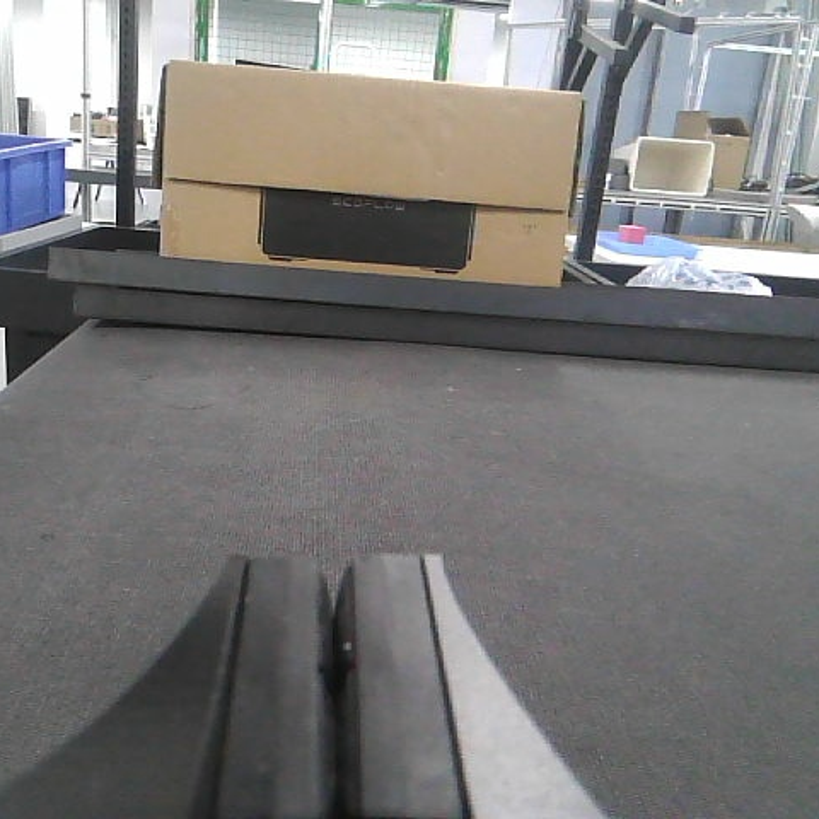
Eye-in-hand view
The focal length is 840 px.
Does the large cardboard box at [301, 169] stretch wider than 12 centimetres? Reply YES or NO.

YES

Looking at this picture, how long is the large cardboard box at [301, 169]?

I'd put the large cardboard box at [301, 169] at 44.9 centimetres.

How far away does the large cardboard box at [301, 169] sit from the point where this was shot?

I'd estimate 90.6 centimetres.

